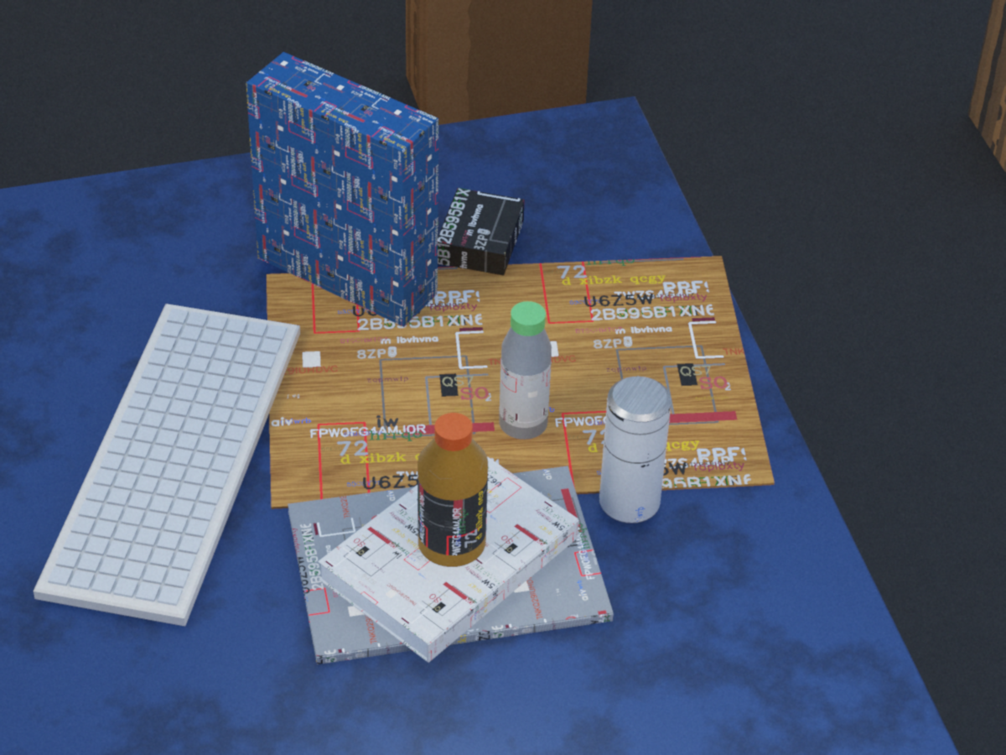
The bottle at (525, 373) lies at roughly 2.0 m from the camera.
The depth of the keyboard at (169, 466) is 2.0 m.
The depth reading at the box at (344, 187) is 2.1 m.
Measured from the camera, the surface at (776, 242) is 3.6 m away.
